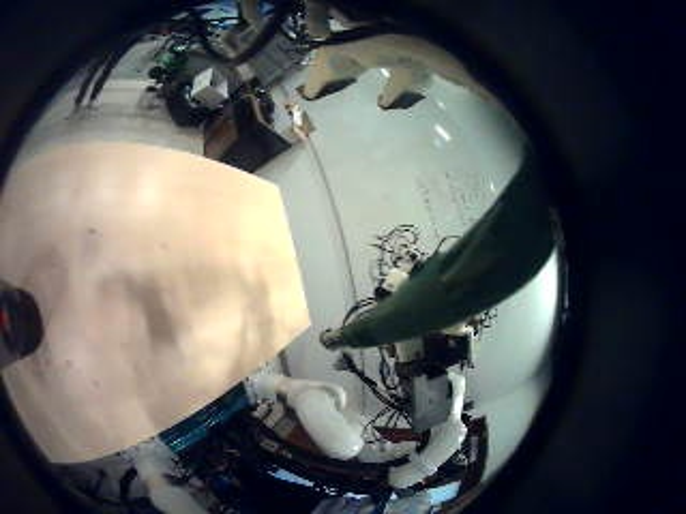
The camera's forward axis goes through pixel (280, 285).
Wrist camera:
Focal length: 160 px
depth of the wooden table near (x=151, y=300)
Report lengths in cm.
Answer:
Somewhere near 29.6cm.
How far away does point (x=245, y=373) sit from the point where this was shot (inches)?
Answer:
18.3in, roughly.
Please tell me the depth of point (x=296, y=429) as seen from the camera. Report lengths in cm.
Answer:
It's about 139.3cm away.
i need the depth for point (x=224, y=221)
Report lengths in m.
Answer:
0.486m or so.
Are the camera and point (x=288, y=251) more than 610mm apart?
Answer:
Yes
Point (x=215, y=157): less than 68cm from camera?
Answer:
No
